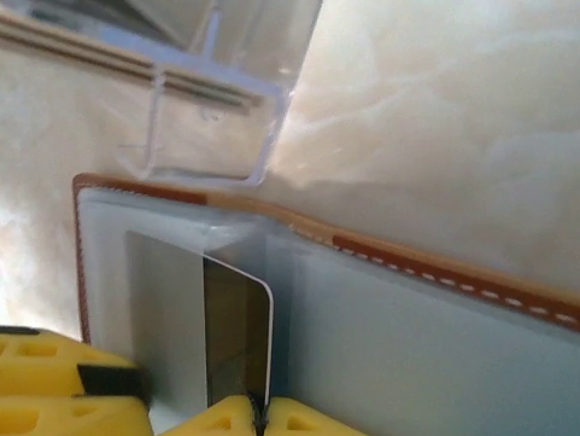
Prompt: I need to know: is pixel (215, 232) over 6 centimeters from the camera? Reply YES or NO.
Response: YES

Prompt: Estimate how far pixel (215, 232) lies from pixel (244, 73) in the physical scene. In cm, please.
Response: ~3.4 centimeters

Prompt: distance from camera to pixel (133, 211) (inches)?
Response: ~4.5 inches

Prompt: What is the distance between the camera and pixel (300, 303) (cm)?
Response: ~9.6 centimeters

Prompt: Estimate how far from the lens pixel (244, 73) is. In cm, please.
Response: ~10.2 centimeters

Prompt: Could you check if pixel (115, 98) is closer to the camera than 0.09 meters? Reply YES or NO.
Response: NO

